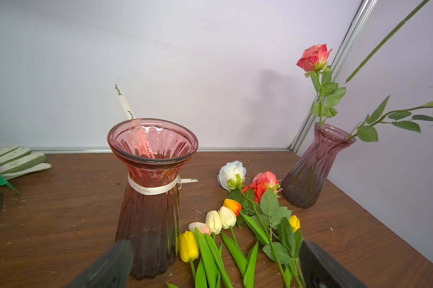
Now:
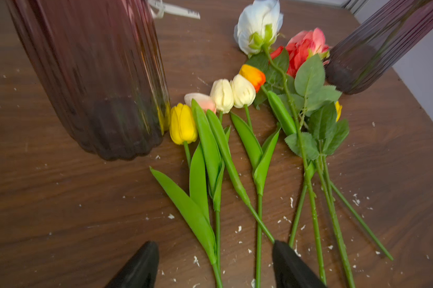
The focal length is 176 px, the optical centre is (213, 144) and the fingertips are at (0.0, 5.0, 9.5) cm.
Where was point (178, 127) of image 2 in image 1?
[186, 248]
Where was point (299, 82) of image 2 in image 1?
[263, 206]
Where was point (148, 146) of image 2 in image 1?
[167, 265]
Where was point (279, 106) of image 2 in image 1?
[252, 225]
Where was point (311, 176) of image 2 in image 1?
[289, 279]
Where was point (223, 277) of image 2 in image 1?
out of view
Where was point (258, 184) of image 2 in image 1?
out of view
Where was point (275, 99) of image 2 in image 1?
[249, 220]
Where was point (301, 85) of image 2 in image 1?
[265, 208]
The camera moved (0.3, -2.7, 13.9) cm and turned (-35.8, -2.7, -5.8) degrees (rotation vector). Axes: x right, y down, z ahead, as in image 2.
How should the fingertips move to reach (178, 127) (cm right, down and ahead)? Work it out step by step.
In image 1: (186, 248)
Lens distortion: small
With the camera's turn undone = (186, 248) rotated by (35.8, 2.7, 5.8) degrees = (194, 126)
Disparity in x = 194 - 178 = 16 px
Pixels from centre = 194 - 213 = -19 px
Depth = (focal length * move right - pixels from centre * move ahead) / disparity = (176 * 0.3 - (-19) * 13.9) / 16 = (52.8 - (-264.1)) / 16 = 316.9 / 16 = 19.8 cm
Right of the camera = (x - centre x) * depth / focal length = (178 - 213) * 19.8 / 176 = -3.9 cm
Down from the camera = (y - centre y) * depth / focal length = (127 - 144) * 19.8 / 176 = -1.9 cm
Offset = (right, down, depth) - fingertips = (-3.9, -1.9, 19.8) - (0.0, 5.0, 9.5) = (-3.9, -6.9, 10.3) cm
Between the fingers? no
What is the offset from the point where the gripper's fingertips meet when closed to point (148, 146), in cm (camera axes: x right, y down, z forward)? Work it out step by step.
In image 1: (167, 265)
Lens distortion: small
With the camera's turn undone = (167, 265) rotated by (35.8, 2.7, 5.8) degrees = (178, 136)
Disparity in x = 178 - 148 = 30 px
Pixels from centre = 178 - 213 = -35 px
Depth = (focal length * move right - pixels from centre * move ahead) / disparity = (176 * 0.3 - (-35) * 13.9) / 30 = (52.8 - (-486.5)) / 30 = 539.3 / 30 = 18.0 cm
Right of the camera = (x - centre x) * depth / focal length = (148 - 213) * 18.0 / 176 = -6.6 cm
Down from the camera = (y - centre y) * depth / focal length = (146 - 144) * 18.0 / 176 = 0.2 cm
Offset = (right, down, depth) - fingertips = (-6.6, 0.2, 18.0) - (0.0, 5.0, 9.5) = (-6.6, -4.8, 8.5) cm
Between the fingers? no
